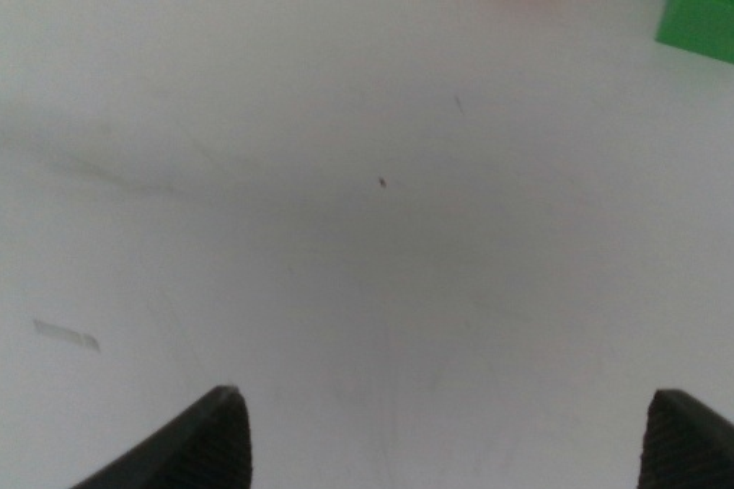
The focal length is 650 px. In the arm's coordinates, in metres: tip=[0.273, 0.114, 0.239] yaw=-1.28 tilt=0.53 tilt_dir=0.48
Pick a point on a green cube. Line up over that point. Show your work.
Green cube: pixel (724, 29)
Going straight down, the gripper lands at: (473, 394)
Error right in the image: about 0.128 m
Error up in the image: about 0.182 m
Image right, in the arm's axes = (cos(yaw), sin(yaw)) = (cos(-1.28), sin(-1.28)) = (0.287, -0.958)
Image up, in the arm's axes = (-sin(yaw), cos(yaw)) = (0.958, 0.287)
Move = error right * image right + error up * image up = 0.128 * (0.287, -0.958) + 0.182 * (0.958, 0.287) = (0.211, -0.070) m
New position = tip + move = (0.273, 0.114) + (0.211, -0.070) = (0.484, 0.044) m
Distance to move = sqrt(0.211^2 + (-0.070)^2) = 0.222 m
Lined up before moving (within 0.02 m)? 0.222 >= 0.02, so no
